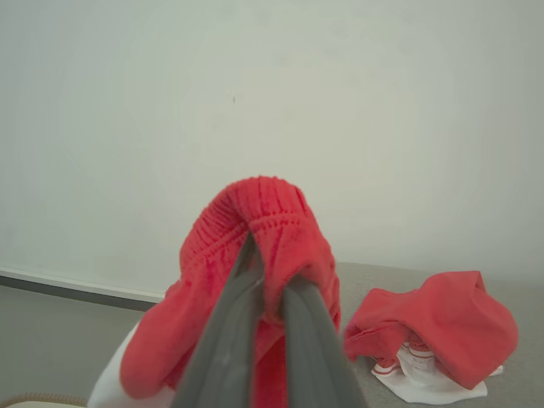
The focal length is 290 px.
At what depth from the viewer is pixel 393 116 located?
0.557 metres

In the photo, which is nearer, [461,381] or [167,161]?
[461,381]

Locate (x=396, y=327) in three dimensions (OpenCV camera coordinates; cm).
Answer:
(12.2, 12.1, 26.4)

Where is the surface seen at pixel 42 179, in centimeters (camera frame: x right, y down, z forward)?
(-56.5, -6.2, 70.5)

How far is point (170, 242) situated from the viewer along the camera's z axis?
71.7cm

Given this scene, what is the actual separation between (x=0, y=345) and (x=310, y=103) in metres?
0.927

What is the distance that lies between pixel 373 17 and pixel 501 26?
219 mm

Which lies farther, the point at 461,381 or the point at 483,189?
the point at 483,189

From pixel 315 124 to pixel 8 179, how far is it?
77.3 centimetres

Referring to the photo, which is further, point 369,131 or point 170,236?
point 170,236

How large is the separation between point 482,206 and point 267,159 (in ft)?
1.557

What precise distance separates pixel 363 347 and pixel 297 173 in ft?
1.320

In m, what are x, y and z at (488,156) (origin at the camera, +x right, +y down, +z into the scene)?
(0.435, -0.096, 0.554)

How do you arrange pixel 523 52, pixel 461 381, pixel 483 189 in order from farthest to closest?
pixel 483 189, pixel 523 52, pixel 461 381

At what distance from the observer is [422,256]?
25.34 inches

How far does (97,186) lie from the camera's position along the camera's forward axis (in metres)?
0.693

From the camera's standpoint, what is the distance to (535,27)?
0.469m

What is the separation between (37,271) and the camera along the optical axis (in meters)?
0.803

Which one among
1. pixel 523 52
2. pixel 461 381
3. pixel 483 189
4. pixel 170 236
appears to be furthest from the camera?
pixel 170 236

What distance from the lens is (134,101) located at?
61.7 centimetres

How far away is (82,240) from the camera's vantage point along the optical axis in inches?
29.45

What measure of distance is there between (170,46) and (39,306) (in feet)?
2.585

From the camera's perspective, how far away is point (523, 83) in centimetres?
50.2
